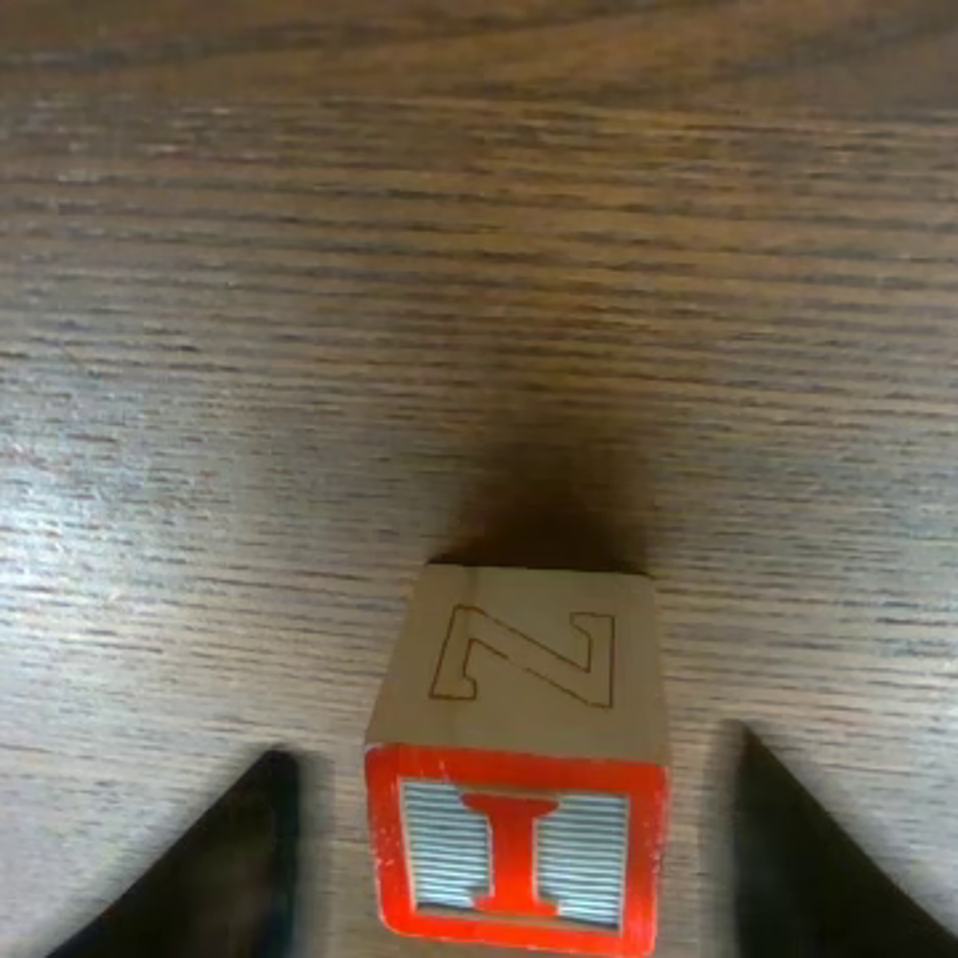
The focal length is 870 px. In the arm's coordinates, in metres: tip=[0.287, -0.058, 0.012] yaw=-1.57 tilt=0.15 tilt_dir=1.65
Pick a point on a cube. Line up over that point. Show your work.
Cube: pixel (517, 733)
Spot straight below the gripper: (476, 786)
Gap right in the image ≈ 0.005 m
Gap up in the image ≈ 0.013 m
Image right, in the arm's axes = (cos(yaw), sin(yaw)) = (cos(-1.57), sin(-1.57)) = (0.001, -1.000)
Image up, in the arm's axes = (-sin(yaw), cos(yaw)) = (1.000, 0.001)
Move = gap right × image right + gap up × image up = 0.005 × (0.001, -1.000) + 0.013 × (1.000, 0.001) = (0.013, -0.005) m
Target = tip + move = (0.287, -0.058) + (0.013, -0.005) = (0.300, -0.063) m
Distance to move = √(0.013² + (-0.005)²) = 0.014 m
Lined up before moving (within 0.02 m)? 0.014 < 0.02, so yes
